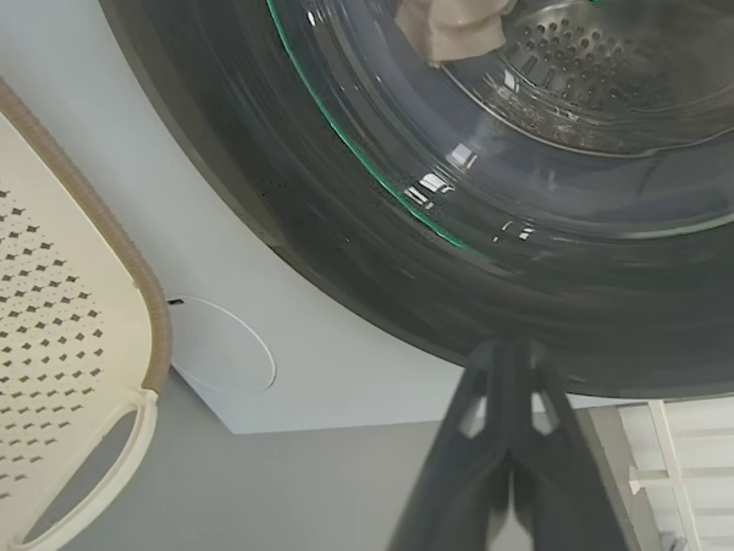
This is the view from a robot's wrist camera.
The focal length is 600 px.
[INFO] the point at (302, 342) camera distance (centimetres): 48
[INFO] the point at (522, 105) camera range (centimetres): 35
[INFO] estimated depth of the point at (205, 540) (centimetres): 57
